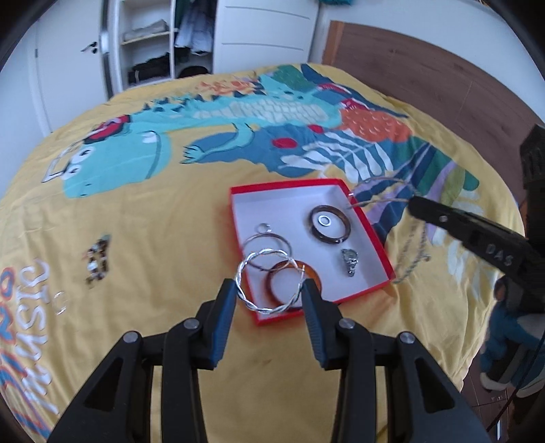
[INFO] measured depth of the small charm located at 350,261: 293 millimeters
[INFO] the yellow dinosaur bedspread located at 153,211 distance from lens: 314 millimeters
[INFO] camera range to the spot at pixel 253,60: 1118 millimeters
[INFO] the spot at pixel 410,238 depth: 334 millimeters
